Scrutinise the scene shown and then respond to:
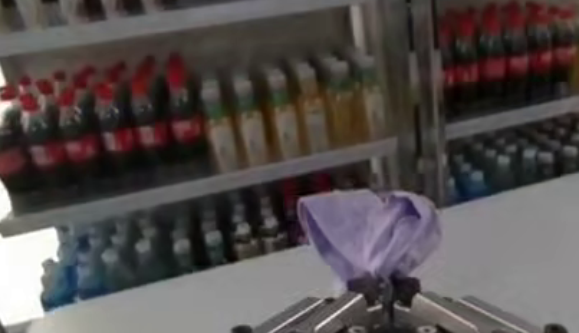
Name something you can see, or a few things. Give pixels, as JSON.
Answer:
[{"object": "pinched fabric", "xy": [371, 236]}]

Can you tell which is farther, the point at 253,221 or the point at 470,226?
the point at 253,221

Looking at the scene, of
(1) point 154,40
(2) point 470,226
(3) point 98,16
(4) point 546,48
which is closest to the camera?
(2) point 470,226

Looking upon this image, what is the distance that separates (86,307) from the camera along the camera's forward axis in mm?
575

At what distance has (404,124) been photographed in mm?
1065

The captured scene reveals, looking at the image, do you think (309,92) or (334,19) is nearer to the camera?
(309,92)

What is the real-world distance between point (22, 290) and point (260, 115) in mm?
1182

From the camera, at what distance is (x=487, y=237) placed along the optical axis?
547 millimetres

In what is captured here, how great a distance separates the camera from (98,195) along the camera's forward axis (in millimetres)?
1072

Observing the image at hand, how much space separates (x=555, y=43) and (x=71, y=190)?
3.940ft

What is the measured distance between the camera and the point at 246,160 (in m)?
1.104

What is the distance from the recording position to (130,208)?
1.081m

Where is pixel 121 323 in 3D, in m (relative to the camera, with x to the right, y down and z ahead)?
(-0.177, 0.169, 0.536)

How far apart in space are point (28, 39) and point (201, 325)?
0.732 m

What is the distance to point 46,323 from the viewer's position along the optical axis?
22.05 inches

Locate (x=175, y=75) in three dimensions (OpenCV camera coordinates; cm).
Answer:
(-24.4, -20.1, 108.5)

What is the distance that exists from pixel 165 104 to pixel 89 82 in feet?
0.678

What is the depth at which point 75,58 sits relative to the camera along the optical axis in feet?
4.263
